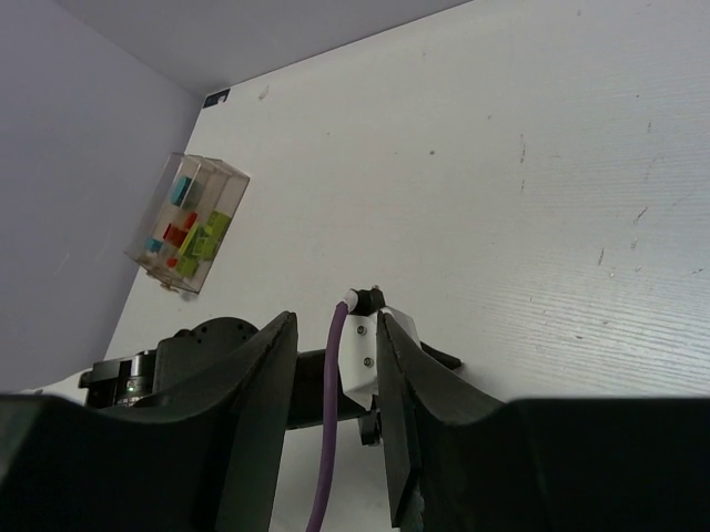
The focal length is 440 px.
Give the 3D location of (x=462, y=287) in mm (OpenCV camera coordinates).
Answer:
(104, 15, 425)

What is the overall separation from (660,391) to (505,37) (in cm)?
40.5

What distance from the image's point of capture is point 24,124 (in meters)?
0.824

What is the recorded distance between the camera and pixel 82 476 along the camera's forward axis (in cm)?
3.9

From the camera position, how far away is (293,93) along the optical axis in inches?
30.19

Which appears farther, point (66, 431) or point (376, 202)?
point (376, 202)

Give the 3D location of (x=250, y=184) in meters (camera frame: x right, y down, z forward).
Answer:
(-0.184, -0.155, 0.762)

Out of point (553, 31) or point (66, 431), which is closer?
point (66, 431)

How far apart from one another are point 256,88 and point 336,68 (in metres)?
0.241

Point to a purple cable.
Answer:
(330, 443)

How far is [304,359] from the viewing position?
1.049 ft

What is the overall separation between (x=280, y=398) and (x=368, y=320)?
14.4cm

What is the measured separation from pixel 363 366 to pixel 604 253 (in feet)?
0.763

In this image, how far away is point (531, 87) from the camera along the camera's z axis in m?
0.449

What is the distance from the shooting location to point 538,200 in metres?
0.403

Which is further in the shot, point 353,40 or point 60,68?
point 60,68

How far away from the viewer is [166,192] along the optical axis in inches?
40.45

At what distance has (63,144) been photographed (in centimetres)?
87.2
